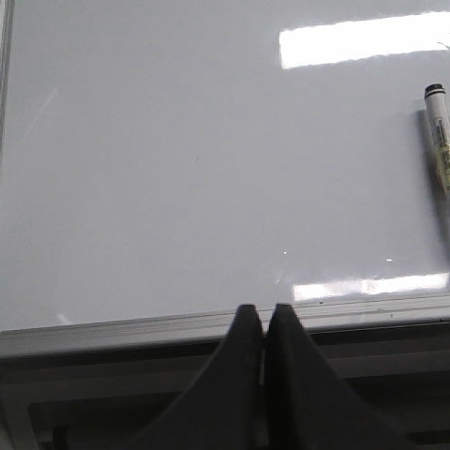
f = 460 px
> how far the whiteboard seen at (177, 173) from gripper fingers
[cm]
26.6 cm.
